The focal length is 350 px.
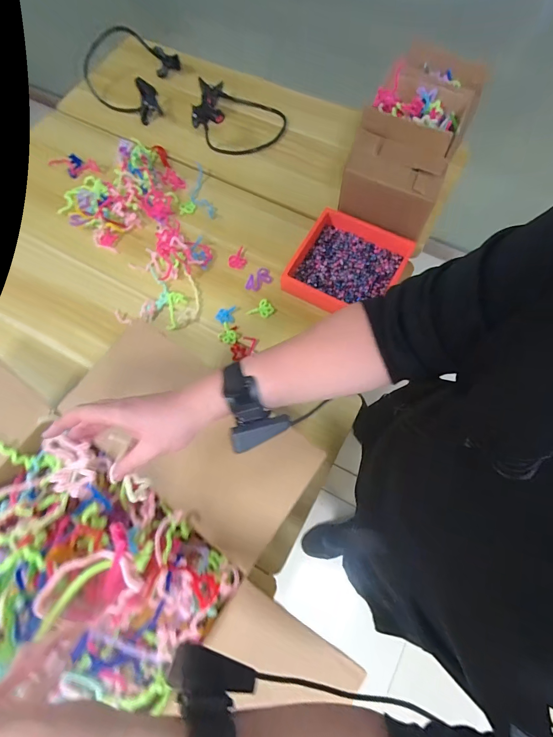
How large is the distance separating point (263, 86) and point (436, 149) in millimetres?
839

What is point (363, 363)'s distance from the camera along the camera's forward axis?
1.263 ft

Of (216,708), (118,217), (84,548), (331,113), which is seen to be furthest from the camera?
(331,113)

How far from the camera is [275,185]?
1100 millimetres

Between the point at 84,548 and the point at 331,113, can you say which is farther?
the point at 331,113

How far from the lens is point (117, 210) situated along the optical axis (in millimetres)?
959

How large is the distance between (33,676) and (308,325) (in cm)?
72.6

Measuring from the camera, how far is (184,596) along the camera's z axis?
48.4 centimetres

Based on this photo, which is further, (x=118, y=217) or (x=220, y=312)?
(x=118, y=217)

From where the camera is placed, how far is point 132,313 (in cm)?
91.6

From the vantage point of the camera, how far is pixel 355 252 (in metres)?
0.905

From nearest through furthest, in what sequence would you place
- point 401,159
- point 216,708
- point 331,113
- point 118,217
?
1. point 216,708
2. point 401,159
3. point 118,217
4. point 331,113

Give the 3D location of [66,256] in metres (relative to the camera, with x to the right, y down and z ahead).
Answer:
(-0.596, -0.317, 0.985)

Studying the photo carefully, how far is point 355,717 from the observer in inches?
12.20

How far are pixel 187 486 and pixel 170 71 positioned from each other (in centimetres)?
150.6

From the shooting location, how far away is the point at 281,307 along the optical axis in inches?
34.51

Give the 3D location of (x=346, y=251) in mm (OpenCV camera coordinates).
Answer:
(182, -307, 910)

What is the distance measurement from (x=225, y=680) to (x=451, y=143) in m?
1.007

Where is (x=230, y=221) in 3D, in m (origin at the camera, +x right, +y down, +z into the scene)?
(-0.133, -0.427, 1.009)

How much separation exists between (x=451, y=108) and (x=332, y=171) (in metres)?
0.324

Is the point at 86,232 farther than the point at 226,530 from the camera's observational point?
Yes

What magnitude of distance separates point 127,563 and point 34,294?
0.882 meters

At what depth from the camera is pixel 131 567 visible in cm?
33.9
